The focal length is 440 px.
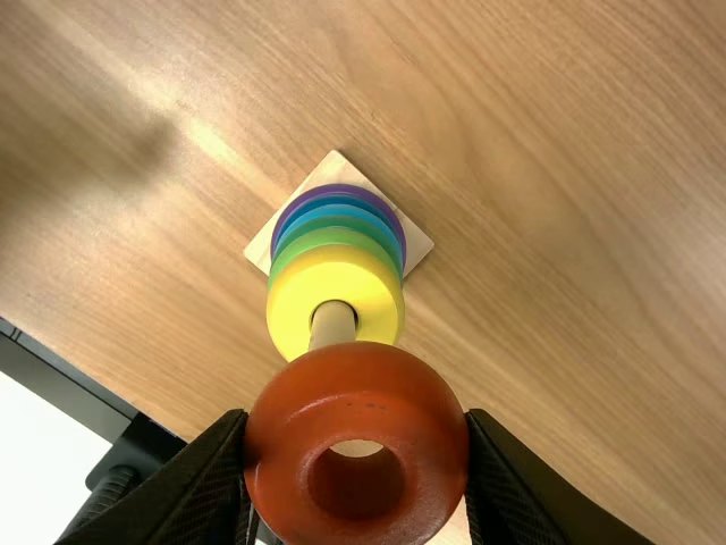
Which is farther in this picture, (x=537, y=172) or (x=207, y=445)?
(x=537, y=172)

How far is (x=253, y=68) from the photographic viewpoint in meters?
0.26

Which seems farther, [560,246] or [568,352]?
[568,352]

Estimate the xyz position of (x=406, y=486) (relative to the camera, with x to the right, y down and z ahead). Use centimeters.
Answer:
(1.0, 4.2, 8.7)

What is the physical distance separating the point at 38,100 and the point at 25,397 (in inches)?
8.05

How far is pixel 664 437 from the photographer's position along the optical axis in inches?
13.15

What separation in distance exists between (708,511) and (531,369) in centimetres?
20.5

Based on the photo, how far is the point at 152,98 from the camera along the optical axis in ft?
0.85

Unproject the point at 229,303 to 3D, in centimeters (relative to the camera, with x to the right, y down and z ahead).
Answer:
(-8.4, 1.9, 29.2)

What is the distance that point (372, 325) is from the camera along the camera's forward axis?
0.15m

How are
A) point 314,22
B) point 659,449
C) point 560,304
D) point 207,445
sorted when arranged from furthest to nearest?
1. point 659,449
2. point 560,304
3. point 314,22
4. point 207,445

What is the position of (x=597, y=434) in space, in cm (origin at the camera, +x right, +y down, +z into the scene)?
(18.3, 12.1, 33.1)

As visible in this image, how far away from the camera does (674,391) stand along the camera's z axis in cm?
32.4

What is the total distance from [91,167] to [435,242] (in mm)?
219

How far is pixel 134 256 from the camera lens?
28.2cm

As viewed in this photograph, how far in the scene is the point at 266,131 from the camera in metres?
0.27

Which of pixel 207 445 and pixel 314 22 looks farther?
pixel 314 22

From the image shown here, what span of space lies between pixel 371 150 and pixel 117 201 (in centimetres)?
16.1

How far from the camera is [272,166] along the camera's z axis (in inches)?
10.68

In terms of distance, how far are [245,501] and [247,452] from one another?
10 mm

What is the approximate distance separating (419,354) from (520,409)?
0.293 feet

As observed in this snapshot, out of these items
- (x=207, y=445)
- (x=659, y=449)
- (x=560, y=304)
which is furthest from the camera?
(x=659, y=449)

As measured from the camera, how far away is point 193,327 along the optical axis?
296 millimetres
